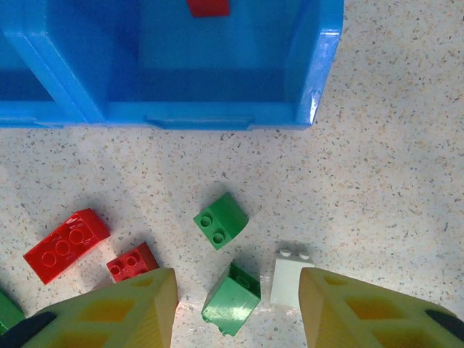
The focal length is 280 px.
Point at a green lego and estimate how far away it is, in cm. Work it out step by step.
Pixel: (222, 220)
Endpoints: (210, 205), (234, 237)
Apparent span = sqrt((234 - 210)^2 + (237 - 205)^2) = 40 px
True span: about 3.1 cm
Depth = focal length * true span / apparent span = 280 * 3.1 / 40 = 21.7 cm
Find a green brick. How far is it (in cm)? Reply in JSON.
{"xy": [11, 315], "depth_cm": 25.5}
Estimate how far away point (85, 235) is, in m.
0.234
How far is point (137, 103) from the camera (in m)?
0.193
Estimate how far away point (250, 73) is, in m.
0.238
